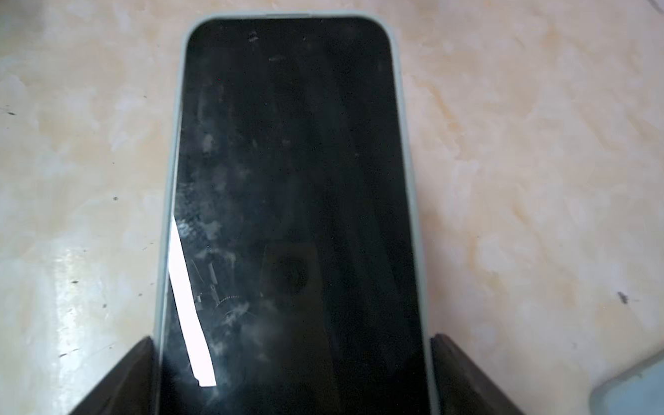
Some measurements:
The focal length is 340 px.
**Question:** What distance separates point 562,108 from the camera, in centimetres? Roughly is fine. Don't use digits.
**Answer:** thirty-three centimetres

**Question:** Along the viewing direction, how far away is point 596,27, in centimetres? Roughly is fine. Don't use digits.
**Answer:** thirty-nine centimetres

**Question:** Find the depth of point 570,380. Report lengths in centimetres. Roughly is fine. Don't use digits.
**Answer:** twenty-four centimetres

